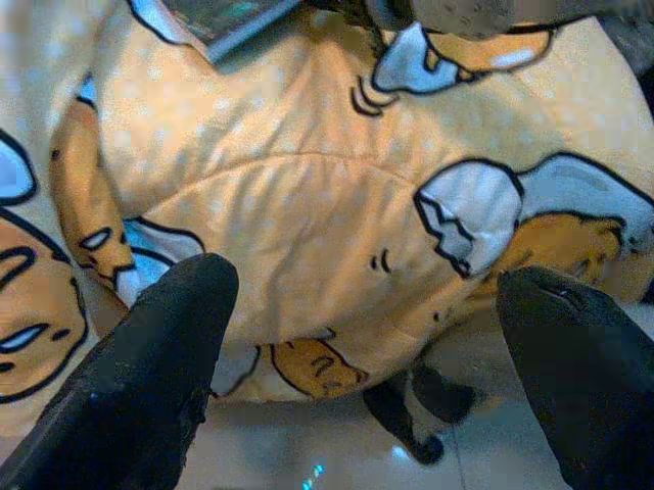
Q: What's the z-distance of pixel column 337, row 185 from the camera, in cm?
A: Looks like 33.3 centimeters.
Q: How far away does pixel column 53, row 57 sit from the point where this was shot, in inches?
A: About 11.3 inches from the camera.
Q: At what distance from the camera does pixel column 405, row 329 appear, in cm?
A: Close to 48.2 centimeters.
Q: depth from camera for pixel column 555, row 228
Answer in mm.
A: 391 millimeters or so.
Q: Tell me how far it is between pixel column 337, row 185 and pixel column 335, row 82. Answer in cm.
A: Roughly 8.6 centimeters in a straight line.
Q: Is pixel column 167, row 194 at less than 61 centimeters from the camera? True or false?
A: True.
